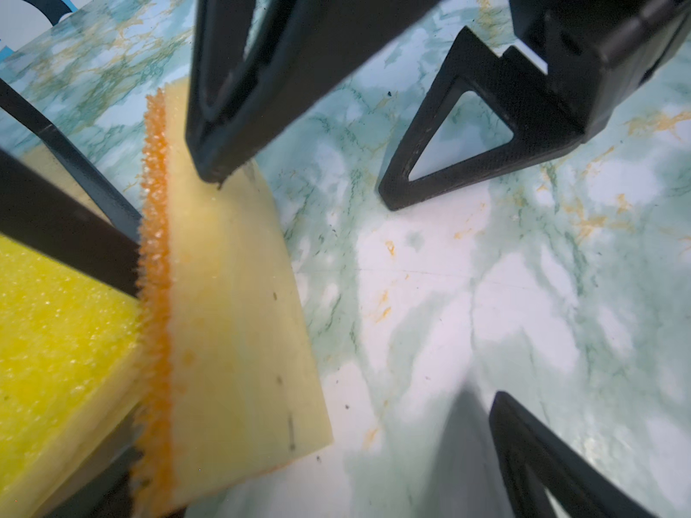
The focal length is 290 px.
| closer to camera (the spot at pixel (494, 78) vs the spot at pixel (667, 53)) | spot at pixel (667, 53) |
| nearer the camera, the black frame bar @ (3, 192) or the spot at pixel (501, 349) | black frame bar @ (3, 192) |
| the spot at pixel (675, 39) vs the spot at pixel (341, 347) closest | spot at pixel (675, 39) |
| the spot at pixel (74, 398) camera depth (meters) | 0.096 |
